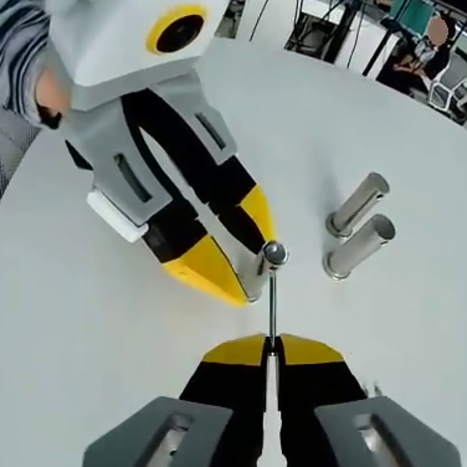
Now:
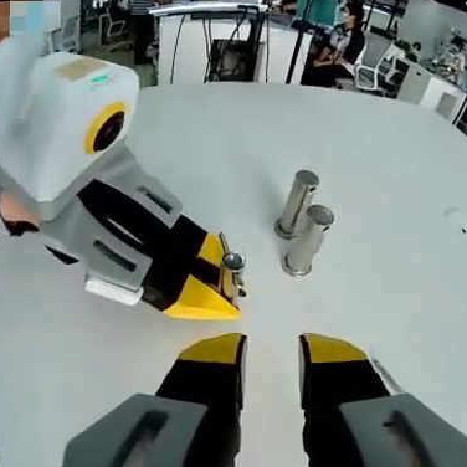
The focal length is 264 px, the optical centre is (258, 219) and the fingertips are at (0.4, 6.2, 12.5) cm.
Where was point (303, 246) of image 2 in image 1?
[353, 251]
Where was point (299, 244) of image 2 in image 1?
[350, 247]
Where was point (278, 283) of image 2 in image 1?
[314, 280]
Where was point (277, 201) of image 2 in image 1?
[336, 194]
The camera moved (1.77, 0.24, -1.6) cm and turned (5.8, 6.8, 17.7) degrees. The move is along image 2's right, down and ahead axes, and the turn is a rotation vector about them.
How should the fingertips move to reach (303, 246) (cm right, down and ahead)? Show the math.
Same point in image 1: (353, 251)
Lens distortion: too large to triangulate
Depth by eye ≈ 19.3 cm
Right of the camera = (x - centre x) × depth / focal length = (303 - 258) × 19.3 / 264 = 3.3 cm
Down from the camera = (y - centre y) × depth / focal length = (246 - 219) × 19.3 / 264 = 2.0 cm
Offset = (right, down, depth) - fingertips = (3.3, 2.0, 19.3) - (0.4, 6.2, 12.5) = (2.9, -4.2, 6.8) cm
Is that point where the fingertips would close? no
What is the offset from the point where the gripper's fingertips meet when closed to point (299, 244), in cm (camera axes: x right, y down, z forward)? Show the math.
Same point in image 1: (350, 247)
Lens distortion: too large to triangulate
Depth by eye ≈ 19.5 cm
Right of the camera = (x - centre x) × depth / focal length = (299 - 258) × 19.5 / 264 = 3.0 cm
Down from the camera = (y - centre y) × depth / focal length = (244 - 219) × 19.5 / 264 = 1.8 cm
Offset = (right, down, depth) - fingertips = (3.0, 1.8, 19.5) - (0.4, 6.2, 12.5) = (2.6, -4.4, 7.0) cm
Is that point where the fingertips would close? no
